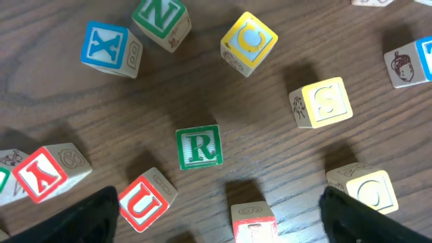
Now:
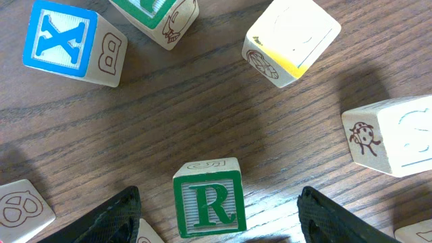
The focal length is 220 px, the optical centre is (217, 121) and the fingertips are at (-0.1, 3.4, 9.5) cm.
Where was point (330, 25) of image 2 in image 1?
[271, 35]
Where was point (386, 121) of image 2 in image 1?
[307, 93]
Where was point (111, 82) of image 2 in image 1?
[133, 74]
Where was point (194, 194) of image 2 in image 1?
[189, 141]
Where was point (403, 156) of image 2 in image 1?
[317, 115]
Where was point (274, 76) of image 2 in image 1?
[241, 68]
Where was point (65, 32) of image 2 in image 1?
[107, 41]
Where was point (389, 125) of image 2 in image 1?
[308, 96]
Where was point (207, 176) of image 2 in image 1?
[197, 129]
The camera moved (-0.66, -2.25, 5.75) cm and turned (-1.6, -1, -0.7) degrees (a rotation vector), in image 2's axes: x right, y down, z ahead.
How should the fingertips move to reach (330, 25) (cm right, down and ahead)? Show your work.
Same point in image 1: (271, 35)
Lens distortion: small
Corrected for the turn = (271, 35) rotated by (1.6, 1, 0.7) degrees = (277, 28)
Parallax in x = 277 - 330 = -53 px
Pixels from centre = 277 - 217 = 60 px
Depth = (focal length * move right - pixels from centre * move ahead) / parallax = (220 * (-0.66) - 60 * 5.75) / (-53) = (-145.2 - 345) / (-53) = -490.2 / (-53) = 9.2 cm
Right of the camera = (x - centre x) * depth / focal length = (330 - 217) * 9.2 / 220 = 4.7 cm
Down from the camera = (y - centre y) * depth / focal length = (25 - 121) * 9.2 / 220 = -4.0 cm
Offset = (right, down, depth) - fingertips = (4.7, -4.0, 9.2) - (-0.1, 3.4, 9.5) = (4.8, -7.4, -0.3) cm
Would the fingertips close on that exact spot? no
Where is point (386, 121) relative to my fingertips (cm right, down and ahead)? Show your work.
Same point in image 1: (307, 93)
Lens distortion: small
Corrected for the turn = (307, 93) rotated by (1.6, 1, 0.7) degrees = (312, 88)
Parallax in x = 312 - 386 = -74 px
Pixels from centre = 312 - 217 = 95 px
Depth = (focal length * move right - pixels from centre * move ahead) / parallax = (220 * (-0.66) - 95 * 5.75) / (-74) = (-145.2 - 546.25) / (-74) = -691.45 / (-74) = 9.3 cm
Right of the camera = (x - centre x) * depth / focal length = (386 - 217) * 9.3 / 220 = 7.1 cm
Down from the camera = (y - centre y) * depth / focal length = (121 - 121) * 9.3 / 220 = 0.0 cm
Offset = (right, down, depth) - fingertips = (7.1, 0.0, 9.3) - (-0.1, 3.4, 9.5) = (7.2, -3.4, -0.2) cm
Would the fingertips close on that exact spot? no
